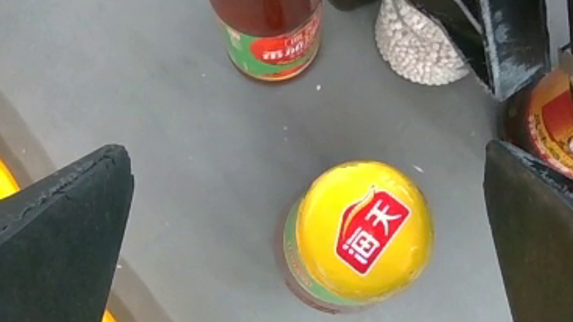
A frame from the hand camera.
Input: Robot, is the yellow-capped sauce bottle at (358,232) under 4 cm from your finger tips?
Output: Yep
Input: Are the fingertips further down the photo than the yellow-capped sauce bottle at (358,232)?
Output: Nope
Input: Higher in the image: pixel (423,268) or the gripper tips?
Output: The gripper tips
